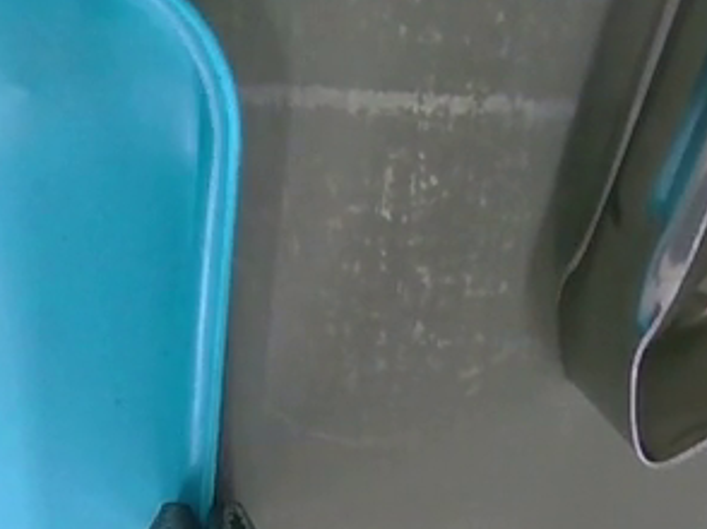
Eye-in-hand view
How far away from the viewer does the surface at <44, 126> sit? -> 12.4 cm
what is distance between the surface at <188, 510> and the surface at <482, 513> -> 5.1 cm
Measure the straight-line distance from the surface at <44, 436> to the surface at <152, 13>. -> 6.2 cm
camera to the surface at <482, 513> distance pls -> 15.5 cm
